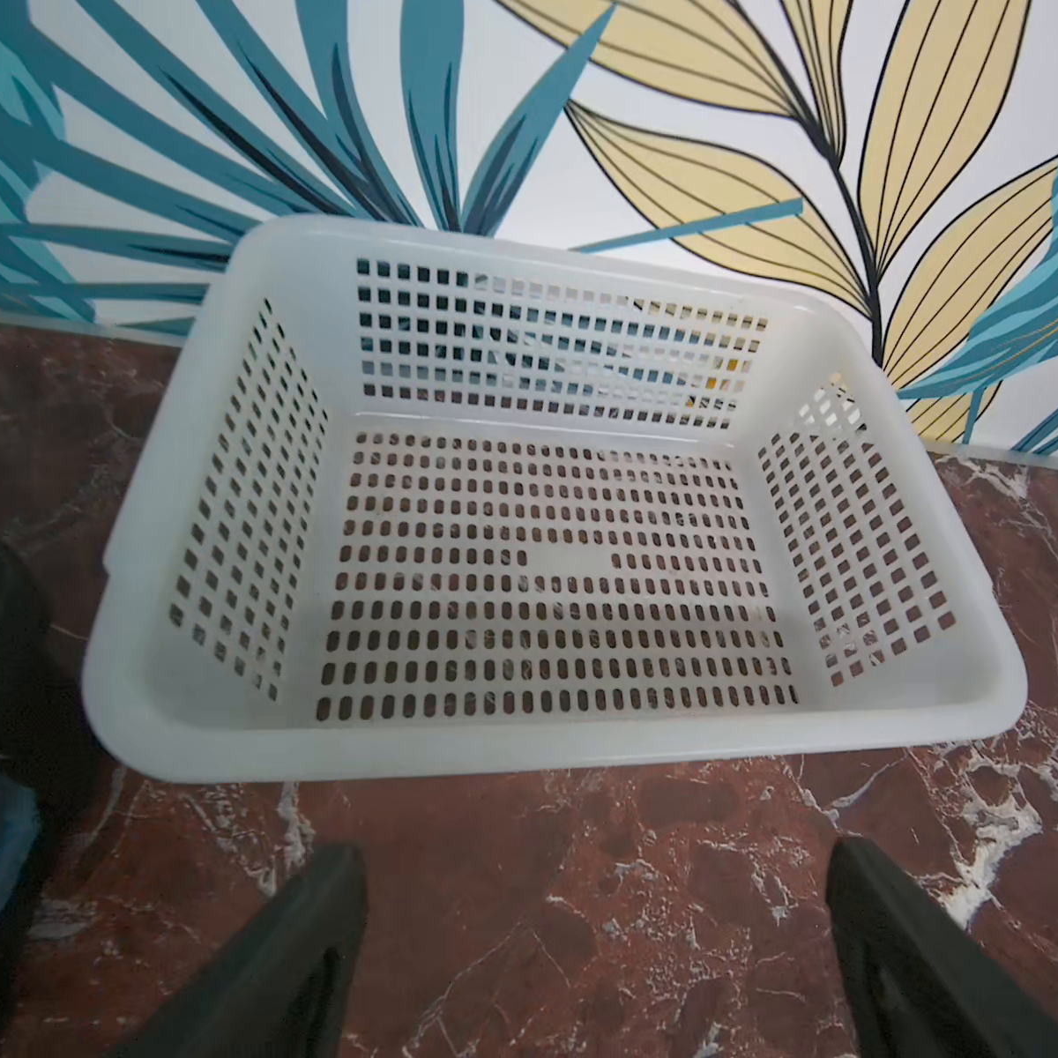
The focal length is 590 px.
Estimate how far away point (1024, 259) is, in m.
0.418
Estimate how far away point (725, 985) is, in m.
0.256
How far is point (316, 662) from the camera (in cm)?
29.0
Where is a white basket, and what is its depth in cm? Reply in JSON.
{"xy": [711, 582], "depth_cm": 36.9}
